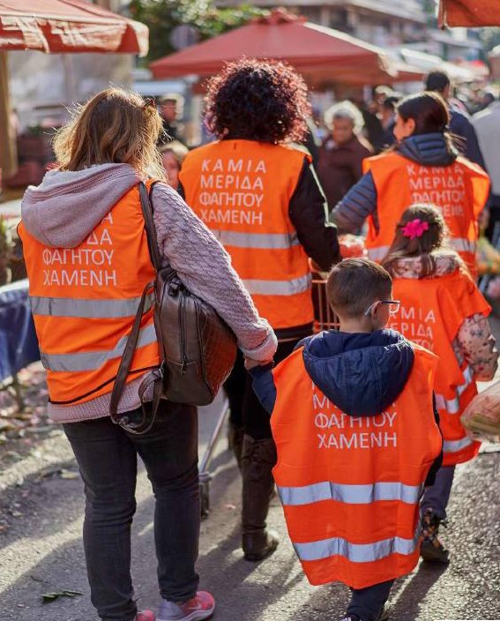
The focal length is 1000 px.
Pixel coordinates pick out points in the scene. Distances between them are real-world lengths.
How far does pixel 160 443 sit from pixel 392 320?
1.29m

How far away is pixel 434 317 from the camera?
4082 millimetres

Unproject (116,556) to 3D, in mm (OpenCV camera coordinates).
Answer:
(-454, 837, 3424)

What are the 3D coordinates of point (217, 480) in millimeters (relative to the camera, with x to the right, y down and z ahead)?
(-173, 899, 5320)

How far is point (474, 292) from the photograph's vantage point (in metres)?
4.18

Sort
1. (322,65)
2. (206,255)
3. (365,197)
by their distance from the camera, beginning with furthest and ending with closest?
(322,65) → (365,197) → (206,255)

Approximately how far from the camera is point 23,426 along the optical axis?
20.5 ft

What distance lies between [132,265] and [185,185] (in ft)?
3.80

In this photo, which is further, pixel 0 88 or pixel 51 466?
pixel 0 88

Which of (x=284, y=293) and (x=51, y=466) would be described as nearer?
(x=284, y=293)

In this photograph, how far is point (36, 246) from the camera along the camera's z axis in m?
3.33

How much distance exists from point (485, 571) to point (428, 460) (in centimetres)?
104

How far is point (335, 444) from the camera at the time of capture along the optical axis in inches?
131

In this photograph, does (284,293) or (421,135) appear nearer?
(284,293)

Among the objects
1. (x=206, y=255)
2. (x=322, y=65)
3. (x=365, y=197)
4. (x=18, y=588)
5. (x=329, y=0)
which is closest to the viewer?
(x=206, y=255)

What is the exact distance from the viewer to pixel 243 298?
131 inches

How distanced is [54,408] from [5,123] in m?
9.00

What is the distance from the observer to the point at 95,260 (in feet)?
10.6

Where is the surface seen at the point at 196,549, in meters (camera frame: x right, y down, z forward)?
(-0.19, 0.87, 3.63)

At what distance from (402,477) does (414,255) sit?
1125 mm

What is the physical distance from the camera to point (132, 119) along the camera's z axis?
3262 millimetres

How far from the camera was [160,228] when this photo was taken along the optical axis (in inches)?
126

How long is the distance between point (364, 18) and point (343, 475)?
57484 millimetres
